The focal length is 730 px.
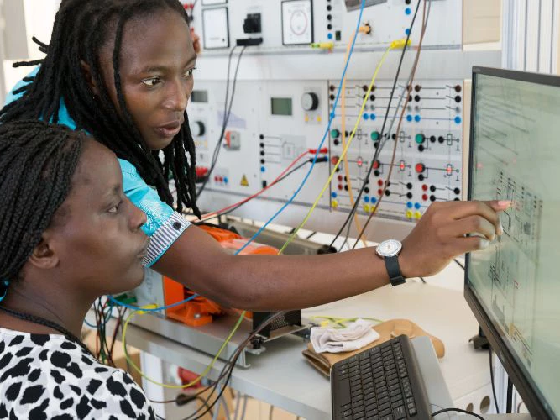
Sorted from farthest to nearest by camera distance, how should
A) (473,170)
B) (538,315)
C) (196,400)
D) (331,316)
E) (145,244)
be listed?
(196,400)
(331,316)
(473,170)
(145,244)
(538,315)

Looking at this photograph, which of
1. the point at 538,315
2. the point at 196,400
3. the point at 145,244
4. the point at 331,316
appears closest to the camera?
the point at 538,315

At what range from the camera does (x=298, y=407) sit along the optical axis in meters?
1.39

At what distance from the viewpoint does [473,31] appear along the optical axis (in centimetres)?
166

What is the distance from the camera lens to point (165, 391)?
7.60 feet

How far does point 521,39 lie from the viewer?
138cm

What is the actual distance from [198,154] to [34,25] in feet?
3.26

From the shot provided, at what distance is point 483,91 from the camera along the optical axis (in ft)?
4.04

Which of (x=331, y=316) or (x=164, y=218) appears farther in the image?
(x=331, y=316)

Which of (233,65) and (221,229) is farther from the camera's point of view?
(233,65)

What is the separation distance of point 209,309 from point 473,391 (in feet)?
2.00

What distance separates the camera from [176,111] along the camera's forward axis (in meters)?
1.39

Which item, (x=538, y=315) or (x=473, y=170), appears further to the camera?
(x=473, y=170)

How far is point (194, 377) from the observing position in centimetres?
275

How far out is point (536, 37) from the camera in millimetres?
1366

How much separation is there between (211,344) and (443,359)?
0.50 meters

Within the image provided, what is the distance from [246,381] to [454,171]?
71cm

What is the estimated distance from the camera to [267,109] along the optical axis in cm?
217

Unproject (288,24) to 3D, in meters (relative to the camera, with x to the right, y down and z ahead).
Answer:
(0.02, -0.52, 2.04)

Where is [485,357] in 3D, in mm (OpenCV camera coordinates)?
(437, 313, 1561)

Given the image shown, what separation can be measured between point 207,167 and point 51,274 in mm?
1401

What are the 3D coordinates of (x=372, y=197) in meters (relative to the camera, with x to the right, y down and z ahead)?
(0.25, -0.03, 1.95)

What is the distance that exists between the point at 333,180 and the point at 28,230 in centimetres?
118
